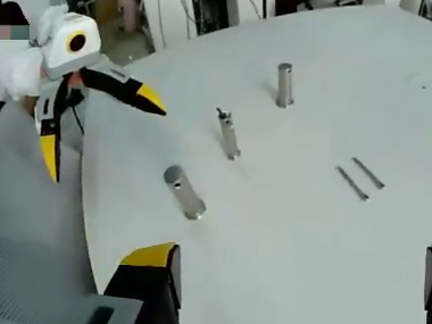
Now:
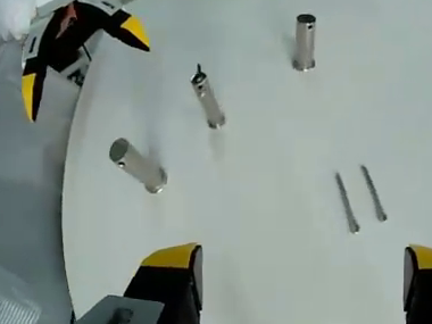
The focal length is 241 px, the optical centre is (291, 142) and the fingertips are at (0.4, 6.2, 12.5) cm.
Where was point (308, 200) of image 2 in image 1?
[325, 188]
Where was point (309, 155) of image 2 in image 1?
[314, 160]
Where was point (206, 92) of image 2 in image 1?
[231, 126]
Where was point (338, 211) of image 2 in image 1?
[348, 190]
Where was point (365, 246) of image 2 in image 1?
[376, 207]
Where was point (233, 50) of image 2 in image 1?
[226, 102]
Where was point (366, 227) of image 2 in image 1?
[372, 195]
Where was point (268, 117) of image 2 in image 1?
[273, 143]
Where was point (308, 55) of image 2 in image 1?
[288, 94]
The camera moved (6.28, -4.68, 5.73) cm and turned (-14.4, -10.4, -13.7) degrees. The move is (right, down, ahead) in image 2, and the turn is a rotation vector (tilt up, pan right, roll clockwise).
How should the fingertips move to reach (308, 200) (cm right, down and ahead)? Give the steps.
In image 1: (325, 188)
Lens distortion: small
Without the rotation = (325, 188) rotated by (14.4, 10.4, 13.7) degrees = (365, 140)
Disparity in y = 140 - 200 = -60 px
Pixels from centre = 140 - 142 = -2 px
Depth = (focal length * move down - pixels from centre * move ahead) / disparity = (241 * (-4.68) - (-2) * 5.73) / (-60) = (-1127.88 - (-11.46)) / (-60) = -1116.42 / (-60) = 18.6 cm
Right of the camera = (x - centre x) * depth / focal length = (308 - 291) * 18.6 / 241 = 1.3 cm
Down from the camera = (y - centre y) * depth / focal length = (200 - 142) * 18.6 / 241 = 4.5 cm
Offset = (right, down, depth) - fingertips = (1.3, 4.5, 18.6) - (0.4, 6.2, 12.5) = (0.9, -1.7, 6.1) cm
Between the fingers? no
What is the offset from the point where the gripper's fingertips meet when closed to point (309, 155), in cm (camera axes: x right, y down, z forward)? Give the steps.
In image 1: (314, 160)
Lens distortion: small
Without the rotation = (314, 160) rotated by (14.4, 10.4, 13.7) degrees = (362, 110)
Disparity in x = 362 - 309 = 53 px
Pixels from centre = 362 - 291 = 71 px
Depth = (focal length * move right - pixels from centre * move ahead) / disparity = (241 * 6.28 - 71 * 5.73) / 53 = (1513.48 - 406.83) / 53 = 1106.65 / 53 = 20.9 cm
Right of the camera = (x - centre x) * depth / focal length = (309 - 291) * 20.9 / 241 = 1.6 cm
Down from the camera = (y - centre y) * depth / focal length = (155 - 142) * 20.9 / 241 = 1.1 cm
Offset = (right, down, depth) - fingertips = (1.6, 1.1, 20.9) - (0.4, 6.2, 12.5) = (1.2, -5.1, 8.4) cm
Between the fingers? no
